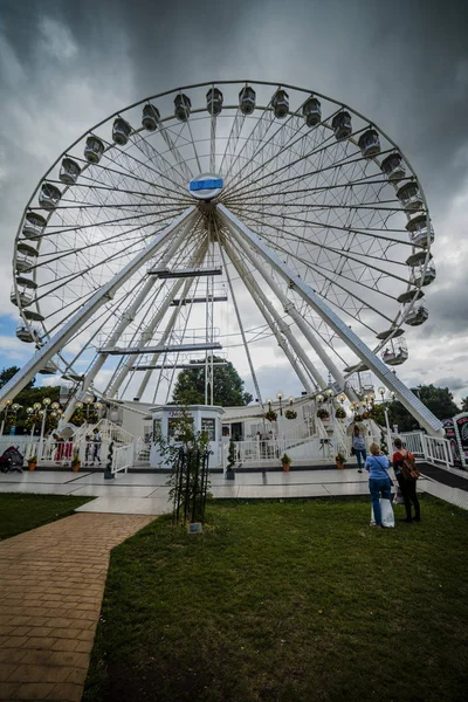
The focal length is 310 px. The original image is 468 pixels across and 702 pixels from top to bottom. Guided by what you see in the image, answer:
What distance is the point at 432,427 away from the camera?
1166 centimetres

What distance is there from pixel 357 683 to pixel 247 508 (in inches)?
218

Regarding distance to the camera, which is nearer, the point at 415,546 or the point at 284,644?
the point at 284,644

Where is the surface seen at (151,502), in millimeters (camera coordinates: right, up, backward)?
(-2199, -4039, -8359)

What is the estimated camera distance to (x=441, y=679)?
2.36m

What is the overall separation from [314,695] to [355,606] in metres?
1.36

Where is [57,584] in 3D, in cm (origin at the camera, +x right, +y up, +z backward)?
(-221, -292, -393)

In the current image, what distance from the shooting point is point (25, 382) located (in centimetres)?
1534

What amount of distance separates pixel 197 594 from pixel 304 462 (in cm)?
1273

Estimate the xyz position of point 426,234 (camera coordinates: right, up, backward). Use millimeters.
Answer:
(10318, 6241, -16812)

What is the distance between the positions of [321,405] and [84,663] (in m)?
18.5

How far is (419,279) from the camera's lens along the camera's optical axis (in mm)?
16891

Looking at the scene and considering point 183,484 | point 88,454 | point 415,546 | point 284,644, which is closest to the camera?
point 284,644

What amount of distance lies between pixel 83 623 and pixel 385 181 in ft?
66.8

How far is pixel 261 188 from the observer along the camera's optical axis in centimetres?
1812

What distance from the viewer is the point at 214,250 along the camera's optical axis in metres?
23.6

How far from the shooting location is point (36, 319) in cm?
1917

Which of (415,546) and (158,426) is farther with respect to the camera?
(158,426)

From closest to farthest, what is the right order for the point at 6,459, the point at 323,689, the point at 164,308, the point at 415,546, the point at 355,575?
the point at 323,689 < the point at 355,575 < the point at 415,546 < the point at 6,459 < the point at 164,308

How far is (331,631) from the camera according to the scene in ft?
9.68

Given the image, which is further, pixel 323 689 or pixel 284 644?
pixel 284 644

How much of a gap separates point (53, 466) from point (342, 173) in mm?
21353

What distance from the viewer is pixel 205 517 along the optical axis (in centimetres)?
652
